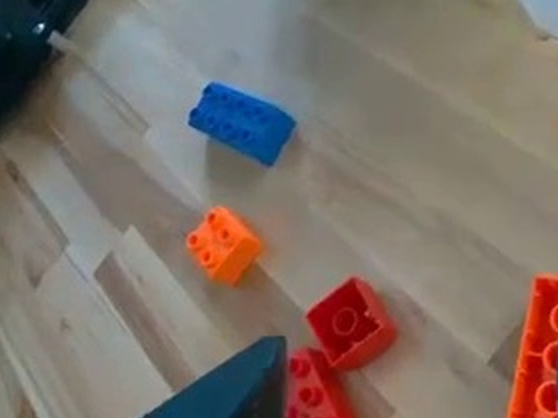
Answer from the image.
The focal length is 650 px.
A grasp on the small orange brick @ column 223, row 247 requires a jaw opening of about 4 cm.
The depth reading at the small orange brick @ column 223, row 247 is 36 cm.
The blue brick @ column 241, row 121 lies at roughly 39 cm from the camera.
